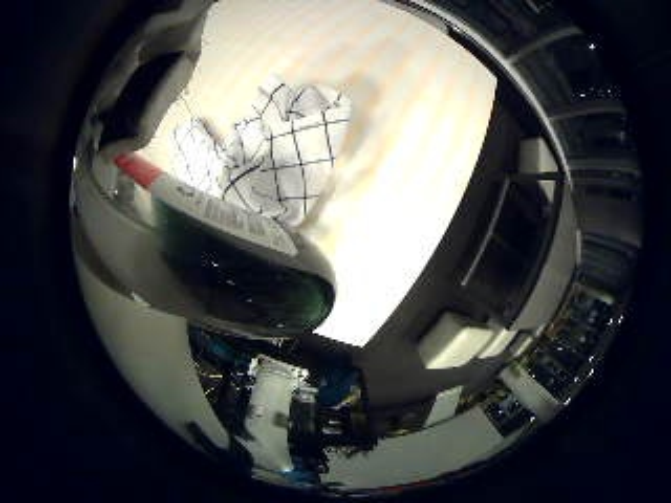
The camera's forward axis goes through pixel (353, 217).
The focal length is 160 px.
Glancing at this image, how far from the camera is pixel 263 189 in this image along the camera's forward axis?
260 millimetres

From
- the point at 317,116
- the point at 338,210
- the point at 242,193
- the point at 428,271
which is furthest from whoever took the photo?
the point at 428,271

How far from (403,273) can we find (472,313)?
65.08 inches

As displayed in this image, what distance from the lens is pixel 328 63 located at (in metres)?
0.27

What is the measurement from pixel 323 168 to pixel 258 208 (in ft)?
0.40

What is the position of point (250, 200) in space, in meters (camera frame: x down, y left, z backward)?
(-0.009, 0.147, -0.190)

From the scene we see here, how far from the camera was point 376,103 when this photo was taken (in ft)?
0.96

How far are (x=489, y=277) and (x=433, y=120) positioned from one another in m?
1.65

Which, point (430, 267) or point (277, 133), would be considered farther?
point (430, 267)

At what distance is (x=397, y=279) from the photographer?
0.32 meters

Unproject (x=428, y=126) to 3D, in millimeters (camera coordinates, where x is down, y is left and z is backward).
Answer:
(-175, -155, -310)

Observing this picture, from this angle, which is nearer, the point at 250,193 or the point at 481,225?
the point at 250,193

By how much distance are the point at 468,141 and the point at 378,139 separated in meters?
0.23

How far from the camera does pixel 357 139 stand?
0.29 meters

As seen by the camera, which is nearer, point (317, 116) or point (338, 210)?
point (317, 116)

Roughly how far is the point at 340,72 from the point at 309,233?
1.145ft

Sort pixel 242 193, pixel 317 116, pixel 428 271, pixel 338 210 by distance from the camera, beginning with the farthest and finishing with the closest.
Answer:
pixel 428 271, pixel 338 210, pixel 317 116, pixel 242 193

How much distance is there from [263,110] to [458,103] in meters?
0.45

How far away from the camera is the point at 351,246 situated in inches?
12.02

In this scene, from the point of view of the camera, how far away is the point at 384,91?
29.3cm

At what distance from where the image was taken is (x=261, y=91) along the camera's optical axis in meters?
0.22

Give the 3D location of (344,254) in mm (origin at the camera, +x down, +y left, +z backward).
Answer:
(95, 26, -305)

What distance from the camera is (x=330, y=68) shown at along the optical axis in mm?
275
